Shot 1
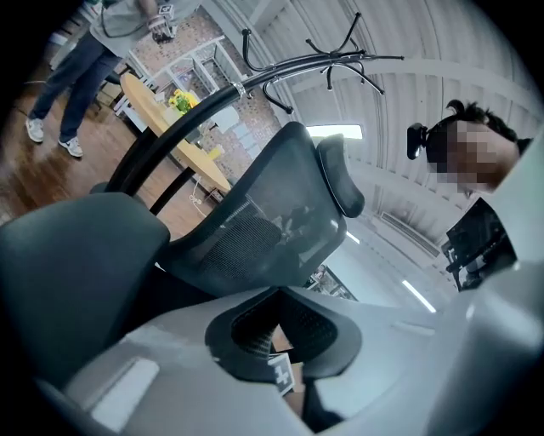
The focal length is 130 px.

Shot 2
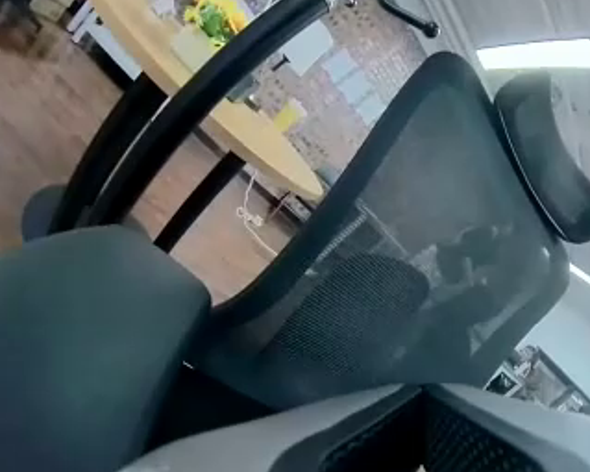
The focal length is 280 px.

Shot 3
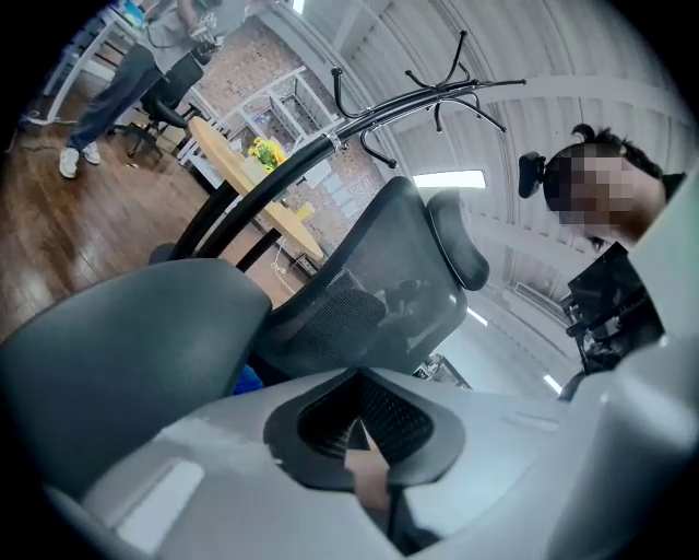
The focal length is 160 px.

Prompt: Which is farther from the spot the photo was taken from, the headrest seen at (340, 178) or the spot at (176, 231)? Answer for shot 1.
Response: The spot at (176, 231).

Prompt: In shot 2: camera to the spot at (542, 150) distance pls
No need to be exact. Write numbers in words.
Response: Three hundred sixteen millimetres.

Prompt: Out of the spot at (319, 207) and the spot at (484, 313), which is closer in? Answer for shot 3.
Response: The spot at (319, 207).

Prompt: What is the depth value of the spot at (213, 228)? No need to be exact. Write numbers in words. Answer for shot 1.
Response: Two hundred fifty-five millimetres.

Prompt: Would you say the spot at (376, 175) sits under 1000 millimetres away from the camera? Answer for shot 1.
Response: No.

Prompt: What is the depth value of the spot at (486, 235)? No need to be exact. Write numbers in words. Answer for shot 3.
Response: One thousand eight hundred thirty-two millimetres.

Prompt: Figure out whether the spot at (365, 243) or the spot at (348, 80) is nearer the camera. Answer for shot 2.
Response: The spot at (365, 243).

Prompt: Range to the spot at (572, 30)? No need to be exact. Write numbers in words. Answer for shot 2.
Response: One thousand twenty-one millimetres.

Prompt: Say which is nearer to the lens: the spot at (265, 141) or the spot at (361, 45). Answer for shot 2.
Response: The spot at (265, 141).

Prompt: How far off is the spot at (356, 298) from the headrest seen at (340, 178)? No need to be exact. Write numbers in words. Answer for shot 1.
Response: Four thousand forty millimetres.

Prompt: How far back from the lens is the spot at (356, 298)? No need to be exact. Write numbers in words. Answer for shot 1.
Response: Two thousand nine hundred sixty-three millimetres.

